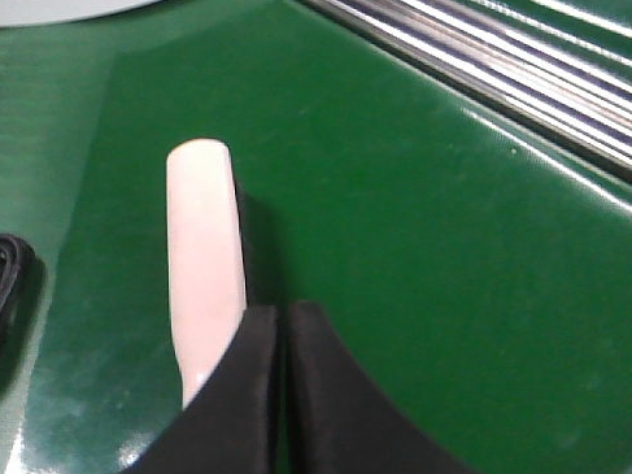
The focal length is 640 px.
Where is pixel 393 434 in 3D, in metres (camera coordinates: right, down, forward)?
(0.009, 0.023, 0.078)

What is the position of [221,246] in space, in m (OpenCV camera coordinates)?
(-0.048, 0.005, 0.323)

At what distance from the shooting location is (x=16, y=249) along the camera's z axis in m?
0.382

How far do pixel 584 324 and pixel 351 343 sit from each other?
0.122 meters

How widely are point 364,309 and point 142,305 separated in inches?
5.06

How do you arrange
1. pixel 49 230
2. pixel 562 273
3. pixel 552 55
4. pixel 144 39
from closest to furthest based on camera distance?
pixel 562 273 → pixel 49 230 → pixel 552 55 → pixel 144 39

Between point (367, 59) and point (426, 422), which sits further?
point (367, 59)

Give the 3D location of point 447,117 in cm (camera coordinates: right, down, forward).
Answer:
(9.1, -8.3, 44.8)

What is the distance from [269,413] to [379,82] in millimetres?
414

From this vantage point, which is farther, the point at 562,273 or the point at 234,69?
the point at 234,69

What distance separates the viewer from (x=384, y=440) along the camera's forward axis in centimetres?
7.6

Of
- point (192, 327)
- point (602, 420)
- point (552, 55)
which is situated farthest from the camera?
point (552, 55)

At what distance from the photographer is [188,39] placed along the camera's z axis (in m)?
0.520

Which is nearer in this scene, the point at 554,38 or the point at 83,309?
the point at 83,309

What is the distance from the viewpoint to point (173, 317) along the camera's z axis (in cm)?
30.4

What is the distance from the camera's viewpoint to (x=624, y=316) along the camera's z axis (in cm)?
35.3

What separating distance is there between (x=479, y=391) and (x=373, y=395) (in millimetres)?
263

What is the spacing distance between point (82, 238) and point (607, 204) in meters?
0.324

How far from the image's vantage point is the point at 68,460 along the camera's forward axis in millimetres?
326

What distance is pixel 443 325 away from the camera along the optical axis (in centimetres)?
35.6

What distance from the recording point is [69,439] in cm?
33.2

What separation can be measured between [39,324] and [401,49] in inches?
12.83

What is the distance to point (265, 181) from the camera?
0.426 metres
